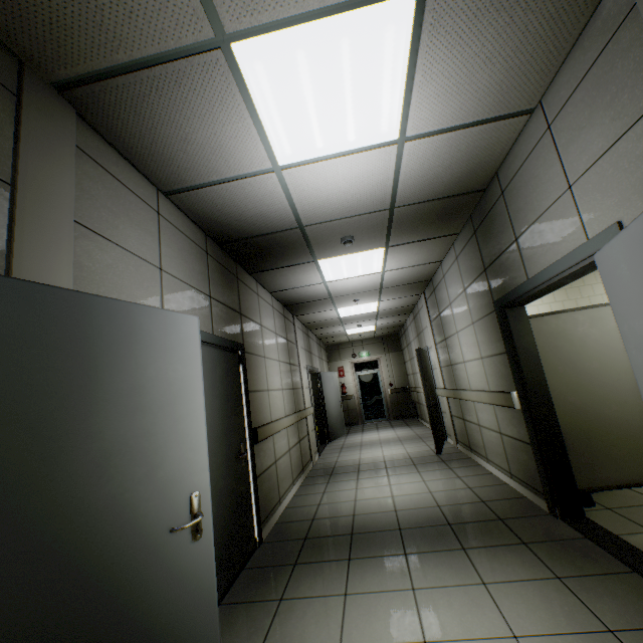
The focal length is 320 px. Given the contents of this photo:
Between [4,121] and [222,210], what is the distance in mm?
1664

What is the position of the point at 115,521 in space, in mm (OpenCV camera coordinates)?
(-832, 807, 1295)

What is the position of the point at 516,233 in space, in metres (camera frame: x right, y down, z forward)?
(1.79, -0.81, 2.95)

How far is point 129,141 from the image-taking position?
7.02ft

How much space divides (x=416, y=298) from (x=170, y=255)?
19.9 feet

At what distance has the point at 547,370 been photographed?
3387 millimetres

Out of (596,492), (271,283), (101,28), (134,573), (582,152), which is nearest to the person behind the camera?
(134,573)

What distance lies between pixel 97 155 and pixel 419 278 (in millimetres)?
5226

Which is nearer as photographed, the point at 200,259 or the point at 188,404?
the point at 188,404

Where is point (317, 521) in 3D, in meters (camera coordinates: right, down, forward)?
(-0.04, 2.38, 3.82)

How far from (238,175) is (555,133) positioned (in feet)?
7.68

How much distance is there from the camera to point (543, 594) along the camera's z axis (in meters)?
2.11

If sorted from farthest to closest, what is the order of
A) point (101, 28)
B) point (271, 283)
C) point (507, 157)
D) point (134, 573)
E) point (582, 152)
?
point (271, 283)
point (507, 157)
point (582, 152)
point (101, 28)
point (134, 573)

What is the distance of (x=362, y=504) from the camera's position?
13.6ft

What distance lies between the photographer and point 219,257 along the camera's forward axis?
3.72 metres

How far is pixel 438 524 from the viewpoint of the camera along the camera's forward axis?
329cm

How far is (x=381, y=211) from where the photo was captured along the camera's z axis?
3.51m

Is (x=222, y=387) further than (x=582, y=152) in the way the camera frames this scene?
Yes

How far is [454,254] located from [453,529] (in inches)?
137

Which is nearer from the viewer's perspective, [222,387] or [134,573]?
[134,573]

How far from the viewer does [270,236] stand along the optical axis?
12.1 feet

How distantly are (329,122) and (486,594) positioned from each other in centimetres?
341

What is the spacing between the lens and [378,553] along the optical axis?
9.58ft
